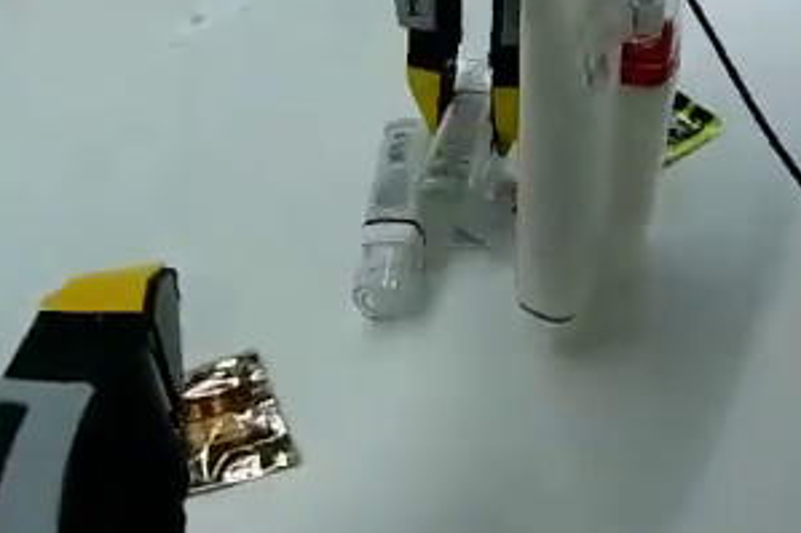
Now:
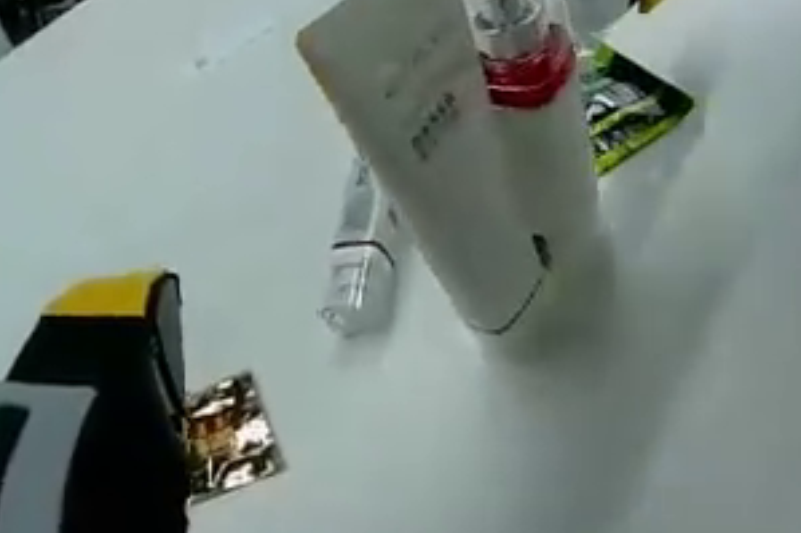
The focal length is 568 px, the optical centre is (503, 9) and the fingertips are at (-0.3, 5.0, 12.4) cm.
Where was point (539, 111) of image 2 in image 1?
[657, 94]
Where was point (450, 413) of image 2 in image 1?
[494, 408]
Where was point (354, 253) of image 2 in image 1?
[389, 231]
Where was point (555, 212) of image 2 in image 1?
[631, 205]
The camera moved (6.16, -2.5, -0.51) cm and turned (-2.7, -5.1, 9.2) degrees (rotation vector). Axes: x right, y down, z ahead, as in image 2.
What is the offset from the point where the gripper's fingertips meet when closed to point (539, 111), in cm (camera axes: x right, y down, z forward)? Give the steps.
Match in image 1: (657, 94)
Lens distortion: small
Without the rotation = (657, 94) rotated by (2.7, 5.1, -9.2) degrees = (722, 39)
Disparity in x = 722 - 539 = 183 px
Pixels from centre = 722 - 503 = 219 px
Depth = (focal length * move right - pixels from centre * move ahead) / disparity = (568 * 6.16 - 219 * (-0.51)) / 183 = (3498.88 - (-111.69)) / 183 = 3610.57 / 183 = 19.7 cm
Right of the camera = (x - centre x) * depth / focal length = (539 - 503) * 19.7 / 568 = 1.2 cm
Down from the camera = (y - centre y) * depth / focal length = (111 - 9) * 19.7 / 568 = 3.5 cm
Offset = (right, down, depth) - fingertips = (1.2, 3.5, 19.7) - (-0.3, 5.0, 12.4) = (1.5, -1.5, 7.3) cm
Would closing now pinch that exact spot? no
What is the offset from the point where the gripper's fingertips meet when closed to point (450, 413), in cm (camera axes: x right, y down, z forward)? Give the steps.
Match in image 1: (494, 408)
Lens distortion: too large to triangulate
Depth by eye ~ 20.1 cm
Right of the camera ~ -2.3 cm
Down from the camera ~ 17.6 cm
Offset = (right, down, depth) - fingertips = (-2.3, 17.6, 20.1) - (-0.3, 5.0, 12.4) = (-2.0, 12.6, 7.7) cm
Would closing now pinch that exact spot? no
